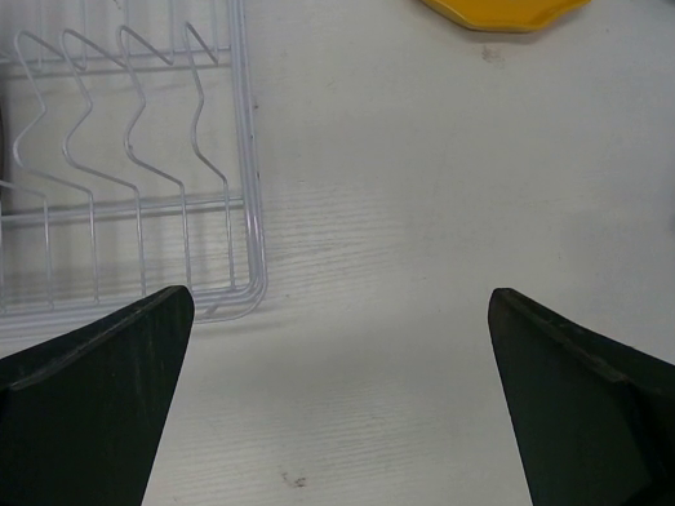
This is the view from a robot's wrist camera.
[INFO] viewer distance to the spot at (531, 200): 38.9 cm
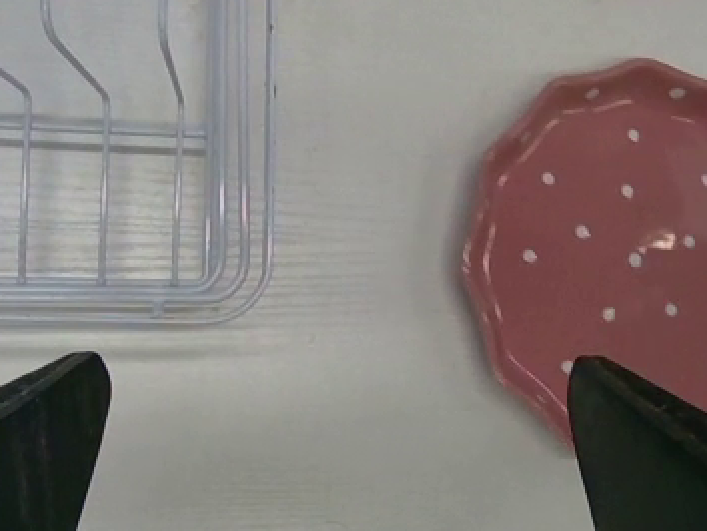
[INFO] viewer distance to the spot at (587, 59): 39.7 cm
